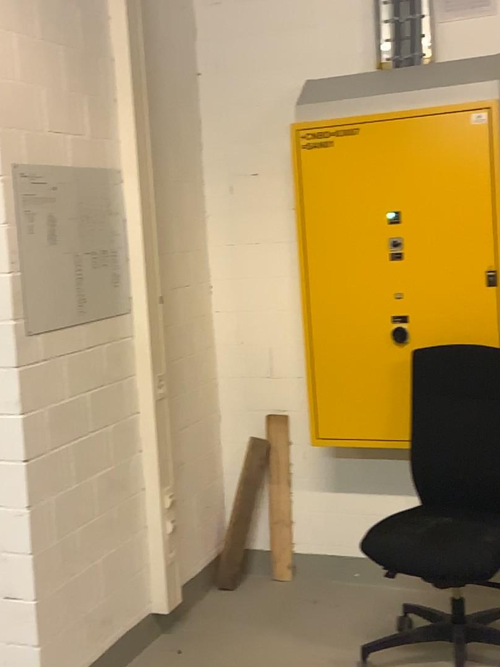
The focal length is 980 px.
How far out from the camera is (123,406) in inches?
143

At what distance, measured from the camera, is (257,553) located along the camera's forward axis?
4.52 m

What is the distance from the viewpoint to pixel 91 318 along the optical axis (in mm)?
3415

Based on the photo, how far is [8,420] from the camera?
120 inches

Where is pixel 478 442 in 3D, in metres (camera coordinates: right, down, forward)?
(0.82, 0.39, 3.54)

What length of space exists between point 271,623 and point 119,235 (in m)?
1.64

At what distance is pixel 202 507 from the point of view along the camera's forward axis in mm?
4302

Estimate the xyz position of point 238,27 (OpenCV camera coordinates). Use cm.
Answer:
(-5, -132, 419)

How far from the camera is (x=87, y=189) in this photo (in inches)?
133

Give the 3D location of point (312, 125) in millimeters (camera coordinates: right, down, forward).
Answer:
(245, -814, 3796)

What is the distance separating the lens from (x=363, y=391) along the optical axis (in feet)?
12.6

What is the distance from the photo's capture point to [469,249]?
3.63 meters

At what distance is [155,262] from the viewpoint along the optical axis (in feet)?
12.9

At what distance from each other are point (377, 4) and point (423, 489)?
1919 mm
